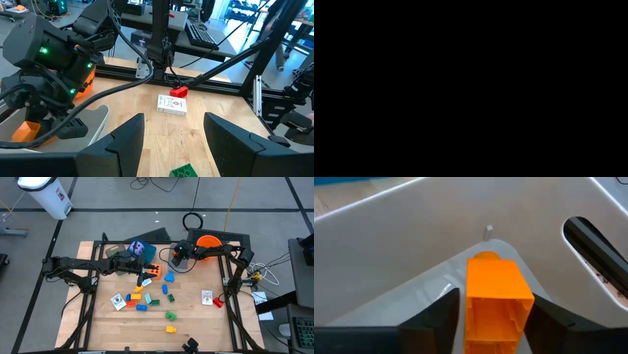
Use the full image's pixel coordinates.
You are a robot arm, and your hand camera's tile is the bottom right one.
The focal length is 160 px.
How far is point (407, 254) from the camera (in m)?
0.099
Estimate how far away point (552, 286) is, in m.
0.116
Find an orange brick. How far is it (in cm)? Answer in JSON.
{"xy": [498, 290], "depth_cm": 7.3}
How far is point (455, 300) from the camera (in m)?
0.086
